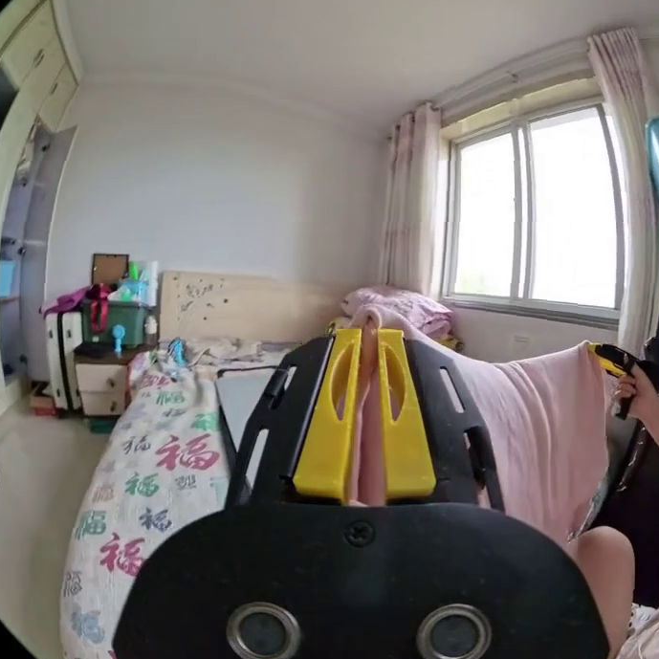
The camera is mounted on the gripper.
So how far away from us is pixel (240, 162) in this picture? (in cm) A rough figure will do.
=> 221
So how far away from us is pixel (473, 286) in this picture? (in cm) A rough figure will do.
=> 214
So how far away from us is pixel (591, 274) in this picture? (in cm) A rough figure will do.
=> 120
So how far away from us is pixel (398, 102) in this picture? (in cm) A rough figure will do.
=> 206
